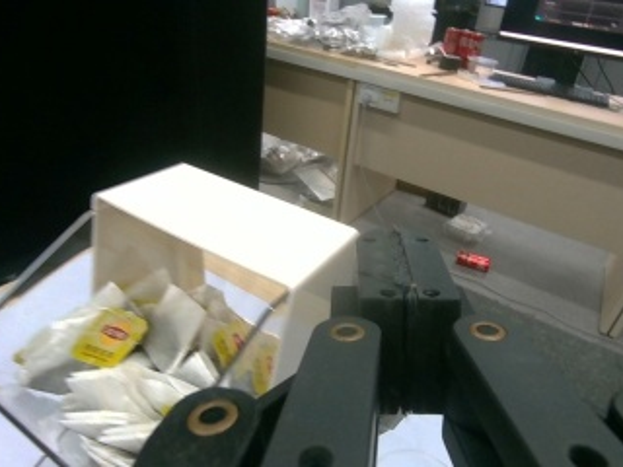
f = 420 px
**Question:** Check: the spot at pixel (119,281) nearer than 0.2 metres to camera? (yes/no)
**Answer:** no

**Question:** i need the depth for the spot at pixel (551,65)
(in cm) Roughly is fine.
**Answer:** 163 centimetres

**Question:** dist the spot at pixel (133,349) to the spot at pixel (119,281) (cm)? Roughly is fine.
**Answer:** 4 centimetres

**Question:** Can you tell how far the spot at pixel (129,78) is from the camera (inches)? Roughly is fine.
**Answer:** 52 inches

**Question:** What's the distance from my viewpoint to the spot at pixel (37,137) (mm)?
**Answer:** 1255 millimetres

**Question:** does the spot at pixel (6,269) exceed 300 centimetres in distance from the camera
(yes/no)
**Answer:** no

